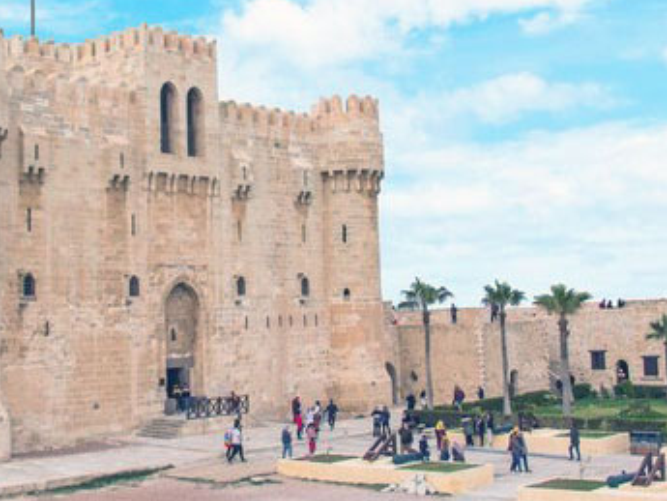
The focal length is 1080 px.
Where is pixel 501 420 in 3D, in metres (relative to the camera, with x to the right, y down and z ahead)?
(6.51, 6.64, 43.76)

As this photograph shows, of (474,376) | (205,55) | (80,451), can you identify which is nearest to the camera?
(80,451)

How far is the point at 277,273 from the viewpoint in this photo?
4555cm

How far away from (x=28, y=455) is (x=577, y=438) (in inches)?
674

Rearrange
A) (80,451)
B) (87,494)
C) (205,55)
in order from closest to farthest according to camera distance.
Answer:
1. (87,494)
2. (80,451)
3. (205,55)

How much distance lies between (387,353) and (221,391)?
45.9ft

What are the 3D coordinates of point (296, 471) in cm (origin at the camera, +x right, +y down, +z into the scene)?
(-110, 637, 3174)

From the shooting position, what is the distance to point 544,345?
60.4m

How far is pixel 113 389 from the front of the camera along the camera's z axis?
38.3 metres

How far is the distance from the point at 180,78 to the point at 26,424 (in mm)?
14488

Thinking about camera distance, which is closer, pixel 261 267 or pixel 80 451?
pixel 80 451

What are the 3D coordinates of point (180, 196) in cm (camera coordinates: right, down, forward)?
(-590, -209, 4130)

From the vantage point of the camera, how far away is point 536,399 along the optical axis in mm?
52451

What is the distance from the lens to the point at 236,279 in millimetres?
43658

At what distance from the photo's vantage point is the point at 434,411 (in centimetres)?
4331

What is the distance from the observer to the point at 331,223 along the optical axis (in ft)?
157

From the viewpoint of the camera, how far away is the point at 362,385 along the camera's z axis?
156 ft

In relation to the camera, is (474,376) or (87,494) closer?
(87,494)

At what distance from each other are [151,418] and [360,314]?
11.9m

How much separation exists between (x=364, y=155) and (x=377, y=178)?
1.43 metres

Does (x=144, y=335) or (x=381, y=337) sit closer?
(x=144, y=335)

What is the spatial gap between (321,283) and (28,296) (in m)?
15.6

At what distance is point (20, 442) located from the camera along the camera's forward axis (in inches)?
1370
